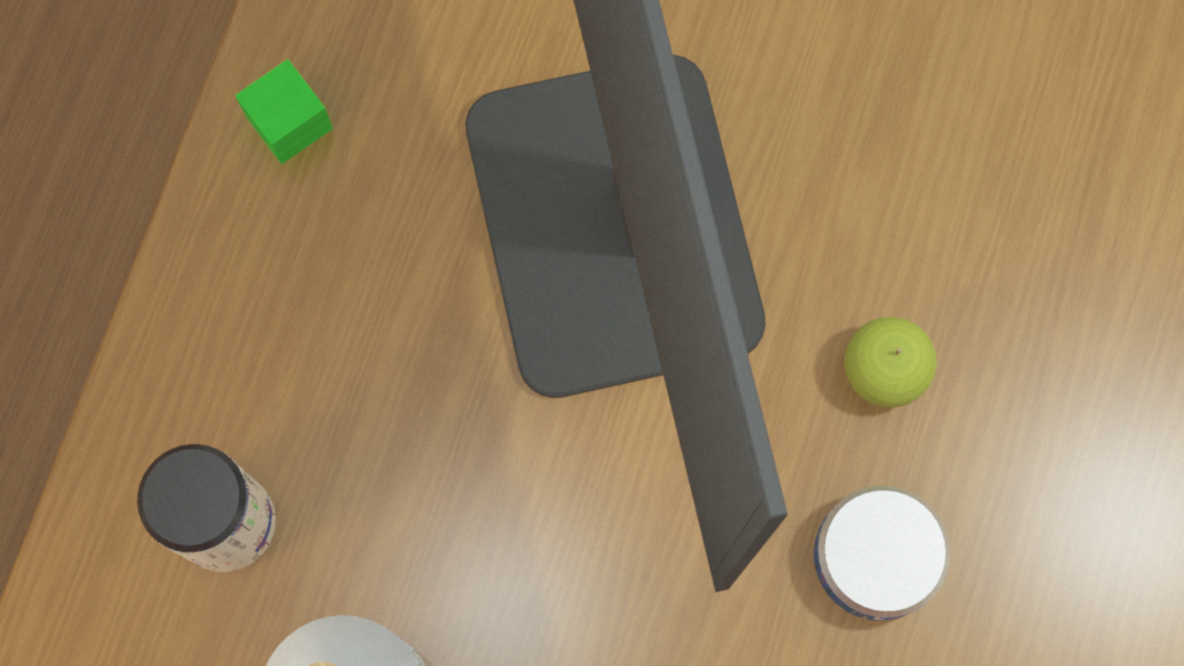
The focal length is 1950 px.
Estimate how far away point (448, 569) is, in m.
1.283
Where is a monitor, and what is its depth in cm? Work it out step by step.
Pixel: (593, 266)
Edges: (509, 326), (754, 271)
Size in the image = sqrt((754 - 509)^2 + (326 - 271)^2) = 251 px
Actual size: about 17.0 cm
Depth = focal length * actual size / size in the image = 1950 * 17.0 / 251 = 132.1 cm
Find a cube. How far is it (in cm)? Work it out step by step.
Pixel: (284, 111)
Edges: (261, 77), (308, 145)
Size in the image = sqrt((308 - 261)^2 + (145 - 77)^2) = 83 px
Actual size: about 5.6 cm
Depth = focal length * actual size / size in the image = 1950 * 5.6 / 83 = 131.6 cm
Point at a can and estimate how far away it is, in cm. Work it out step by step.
Pixel: (205, 508)
Edges: (179, 554), (234, 462)
Size in the image = sqrt((234 - 179)^2 + (554 - 462)^2) = 107 px
Actual size: about 6.3 cm
Depth = focal length * actual size / size in the image = 1950 * 6.3 / 107 = 114.8 cm
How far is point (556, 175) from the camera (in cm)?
133.3
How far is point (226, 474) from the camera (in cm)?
117.3
